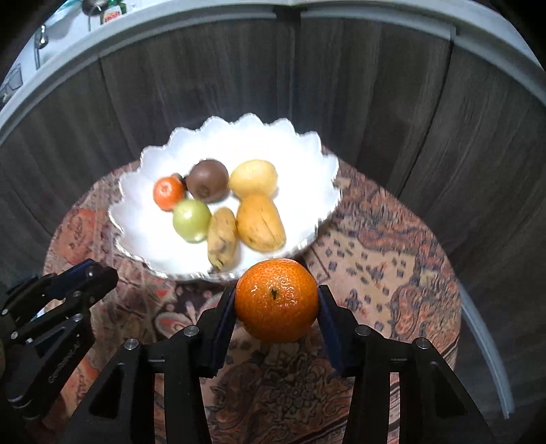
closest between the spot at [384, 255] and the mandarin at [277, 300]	the mandarin at [277, 300]
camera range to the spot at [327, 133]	43 cm
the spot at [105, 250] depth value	24 cm
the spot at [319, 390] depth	15 cm
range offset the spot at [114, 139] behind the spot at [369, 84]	8 cm
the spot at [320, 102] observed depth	40 cm
